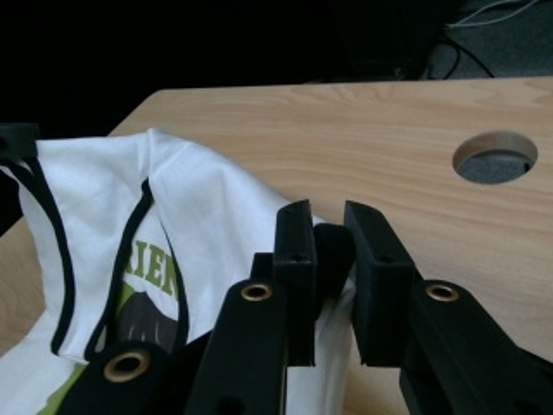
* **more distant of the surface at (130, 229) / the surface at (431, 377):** The surface at (130, 229)
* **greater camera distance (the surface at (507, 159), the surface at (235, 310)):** The surface at (507, 159)
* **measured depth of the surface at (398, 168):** 27.3 cm
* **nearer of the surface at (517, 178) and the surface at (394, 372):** The surface at (394, 372)
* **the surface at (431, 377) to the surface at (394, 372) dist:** 13.4 cm
